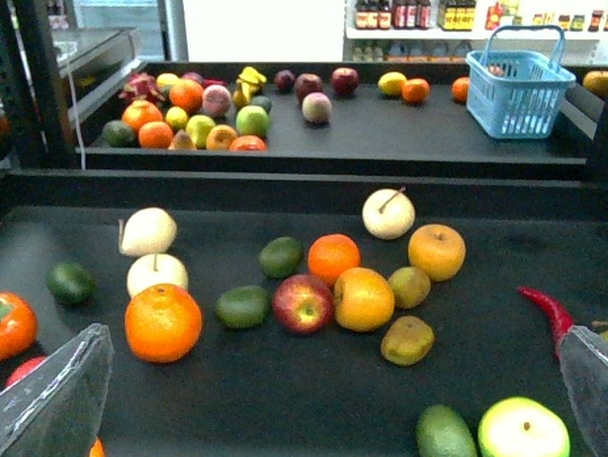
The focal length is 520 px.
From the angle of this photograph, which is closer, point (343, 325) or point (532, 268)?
point (343, 325)

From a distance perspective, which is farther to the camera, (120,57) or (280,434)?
(120,57)

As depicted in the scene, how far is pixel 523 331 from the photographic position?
2.375 feet

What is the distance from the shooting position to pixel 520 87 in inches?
51.61

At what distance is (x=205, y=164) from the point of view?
1.083 meters

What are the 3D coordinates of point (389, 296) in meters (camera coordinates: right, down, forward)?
(0.114, 0.091, 0.706)

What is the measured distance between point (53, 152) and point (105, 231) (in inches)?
9.14

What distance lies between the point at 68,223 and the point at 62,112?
223 mm

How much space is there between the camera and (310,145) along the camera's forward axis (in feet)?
4.302

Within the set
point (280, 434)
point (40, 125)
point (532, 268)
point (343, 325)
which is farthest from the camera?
point (40, 125)

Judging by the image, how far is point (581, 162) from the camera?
1.102 meters

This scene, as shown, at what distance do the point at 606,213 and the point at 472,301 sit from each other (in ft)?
1.335

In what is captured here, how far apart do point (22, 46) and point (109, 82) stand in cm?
62.5

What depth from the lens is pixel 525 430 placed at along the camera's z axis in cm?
51.9

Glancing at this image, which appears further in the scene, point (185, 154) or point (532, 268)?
point (185, 154)

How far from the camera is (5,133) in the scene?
106.7cm

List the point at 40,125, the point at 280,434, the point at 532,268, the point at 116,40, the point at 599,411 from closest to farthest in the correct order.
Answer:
the point at 599,411, the point at 280,434, the point at 532,268, the point at 40,125, the point at 116,40

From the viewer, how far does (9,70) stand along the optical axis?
0.885 metres

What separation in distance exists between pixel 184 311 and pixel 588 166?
881mm

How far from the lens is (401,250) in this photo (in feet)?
2.940

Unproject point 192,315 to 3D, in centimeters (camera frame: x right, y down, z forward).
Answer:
(-14.0, 11.0, 65.2)

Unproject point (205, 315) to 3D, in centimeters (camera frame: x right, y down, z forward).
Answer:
(-14.1, 12.5, 74.3)

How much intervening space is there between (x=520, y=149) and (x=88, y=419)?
1.378 m
